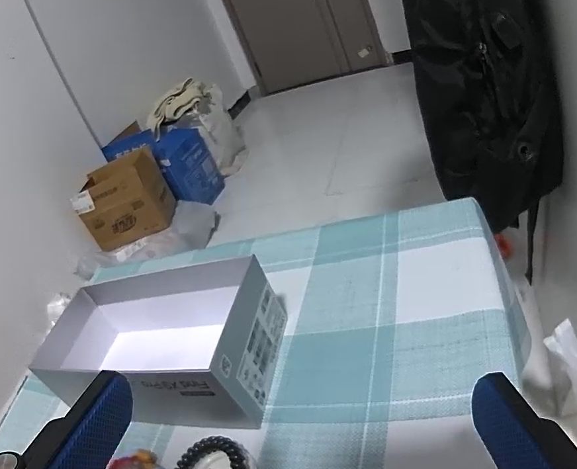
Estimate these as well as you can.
Prompt: Please determine how far apart the point at (214, 466) and the point at (385, 393) are. I need it in centimeters. Roughly is fine. Don't use digits.
Response: eleven centimetres

Prompt: Give an estimate of the distance between the point at (135, 329) and the point at (507, 448). I need it in centimeters. Roughly is fine. Don't use digits.
Response: thirty-three centimetres

Prompt: Quick one: the point at (374, 131) nearer the lens than the point at (135, 329)? True or false?
Response: false

Prompt: distance camera the point at (507, 448)
I need it in centimeters. Roughly is fine. Don't use digits.
Response: eight centimetres

Prompt: the depth at the point at (385, 393)? I need it in centimeters. Roughly is fine. Don't use digits.
Response: twenty-two centimetres

